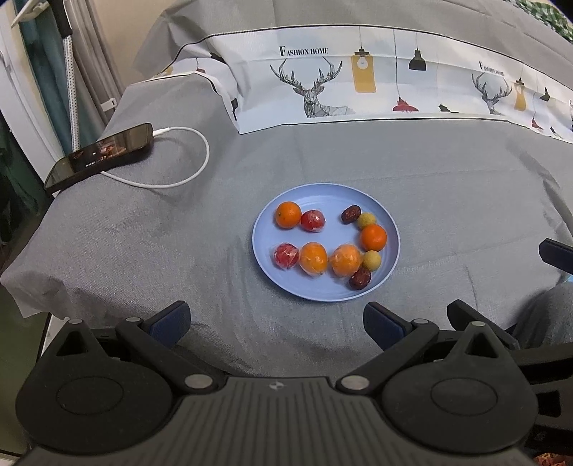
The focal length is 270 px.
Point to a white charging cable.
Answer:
(186, 180)

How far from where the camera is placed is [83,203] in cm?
23.4

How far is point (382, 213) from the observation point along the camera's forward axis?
1.205 ft

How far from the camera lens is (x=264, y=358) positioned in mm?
279

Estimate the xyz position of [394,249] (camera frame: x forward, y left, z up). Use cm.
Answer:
(33.1, -15.3, -1.3)

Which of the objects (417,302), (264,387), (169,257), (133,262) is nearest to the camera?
(264,387)

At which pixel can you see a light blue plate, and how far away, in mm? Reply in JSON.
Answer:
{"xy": [264, 229], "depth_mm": 377}

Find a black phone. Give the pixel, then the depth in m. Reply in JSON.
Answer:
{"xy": [99, 153], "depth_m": 0.270}

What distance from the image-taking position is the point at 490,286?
0.292 meters

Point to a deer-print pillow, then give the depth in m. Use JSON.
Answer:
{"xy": [358, 78], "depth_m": 0.602}

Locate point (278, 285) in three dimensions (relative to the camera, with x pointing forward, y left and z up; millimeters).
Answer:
(310, 1, -54)

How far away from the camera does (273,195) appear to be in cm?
43.7

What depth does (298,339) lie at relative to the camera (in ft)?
0.968

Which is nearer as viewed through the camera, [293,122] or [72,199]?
[72,199]

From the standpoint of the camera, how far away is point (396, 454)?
3.5cm

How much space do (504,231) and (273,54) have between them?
0.652m

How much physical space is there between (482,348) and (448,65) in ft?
2.740

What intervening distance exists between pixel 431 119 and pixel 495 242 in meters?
0.403

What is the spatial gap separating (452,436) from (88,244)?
27.9 centimetres

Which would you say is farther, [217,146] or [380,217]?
[217,146]

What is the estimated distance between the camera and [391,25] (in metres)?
0.494
